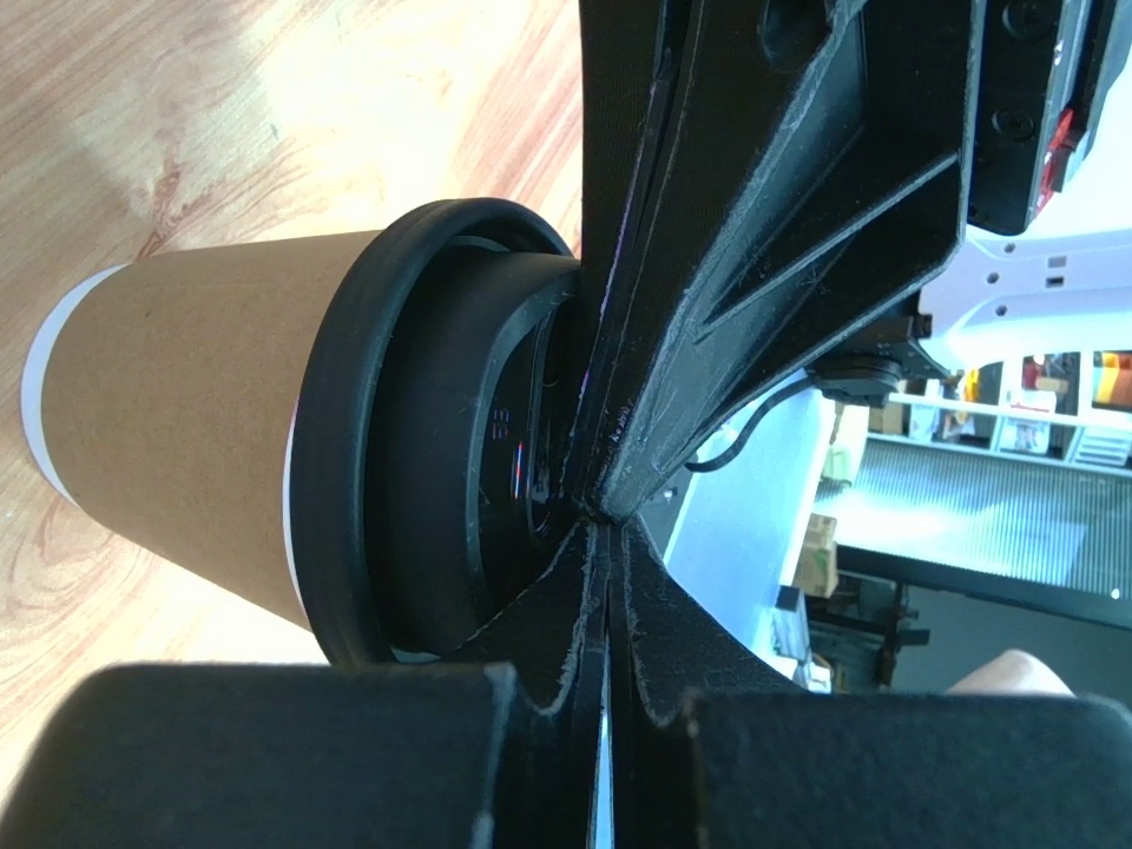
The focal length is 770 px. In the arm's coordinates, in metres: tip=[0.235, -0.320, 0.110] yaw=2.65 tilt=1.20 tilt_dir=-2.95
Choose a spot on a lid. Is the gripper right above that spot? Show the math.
Lid: at (412, 443)
Going straight down, the gripper lands at: (235, 456)
Error right in the image ~ -0.046 m, after correcting for the viewing angle (in raw pixels, the point is right of the landing spot)
Error up in the image ~ 0.027 m
Image right, in the arm's axes = (cos(yaw), sin(yaw)) = (cos(2.65), sin(2.65)) = (-0.882, 0.472)
Image up, in the arm's axes = (-sin(yaw), cos(yaw)) = (-0.472, -0.882)
Move = error right * image right + error up * image up = -0.046 * (-0.882, 0.472) + 0.027 * (-0.472, -0.882) = (0.028, -0.046) m
Target = tip + move = (0.235, -0.320) + (0.028, -0.046) = (0.263, -0.366) m
Distance to move = sqrt(0.028**2 + (-0.046)**2) = 0.054 m
Lined up (within 0.02 m)? 0.054 >= 0.02, so no
